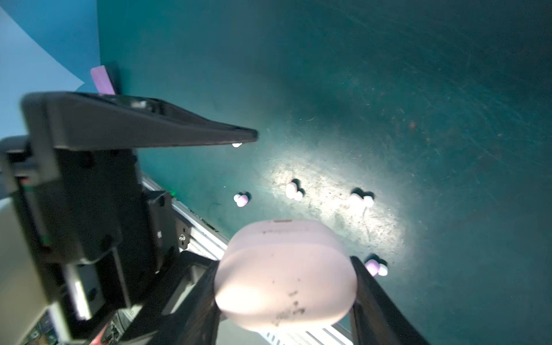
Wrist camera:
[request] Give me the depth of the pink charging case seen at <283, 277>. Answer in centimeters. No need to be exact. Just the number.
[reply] 7
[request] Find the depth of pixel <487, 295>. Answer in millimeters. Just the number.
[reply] 200
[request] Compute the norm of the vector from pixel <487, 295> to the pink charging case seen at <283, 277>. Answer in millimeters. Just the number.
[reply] 264
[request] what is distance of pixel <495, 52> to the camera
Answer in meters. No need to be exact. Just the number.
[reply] 0.17
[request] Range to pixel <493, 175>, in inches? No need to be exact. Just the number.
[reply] 7
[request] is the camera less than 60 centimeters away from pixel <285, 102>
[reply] Yes.
